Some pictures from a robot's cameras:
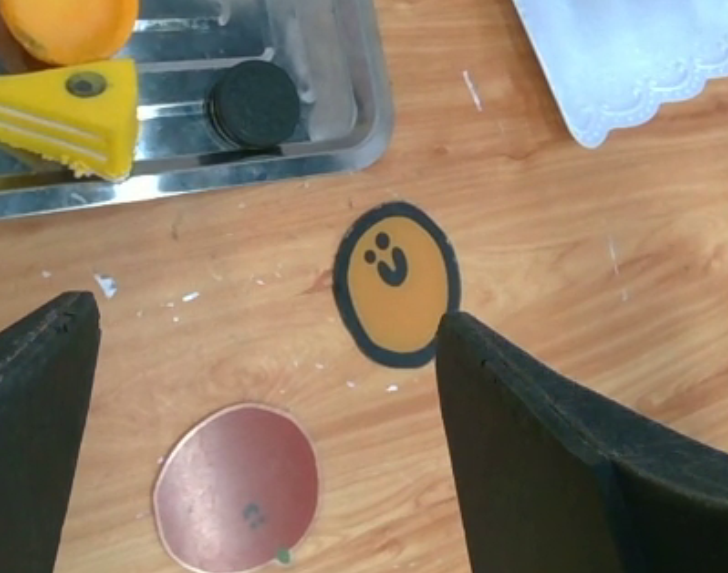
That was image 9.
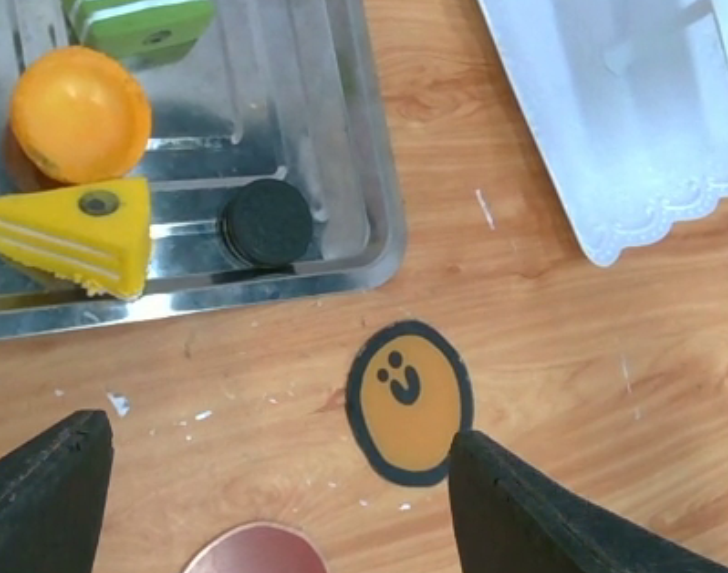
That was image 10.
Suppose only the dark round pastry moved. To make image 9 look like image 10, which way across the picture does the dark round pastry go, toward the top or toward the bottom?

Toward the bottom.

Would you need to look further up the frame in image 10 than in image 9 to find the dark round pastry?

No.

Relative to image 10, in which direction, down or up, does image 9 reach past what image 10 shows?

Down.

